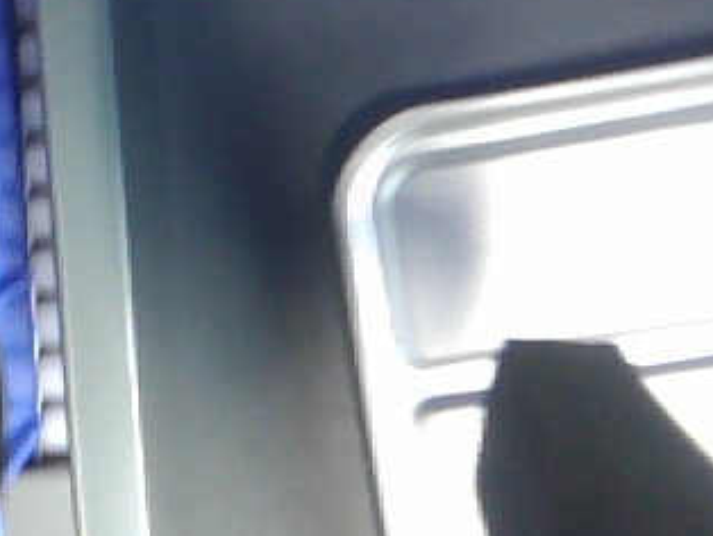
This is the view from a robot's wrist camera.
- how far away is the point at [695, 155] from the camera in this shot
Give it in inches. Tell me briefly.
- Estimated at 7.0 inches.
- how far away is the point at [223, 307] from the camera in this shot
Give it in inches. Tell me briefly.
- Estimated at 7.4 inches.
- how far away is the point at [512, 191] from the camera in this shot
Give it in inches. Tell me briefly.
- Estimated at 7.0 inches.
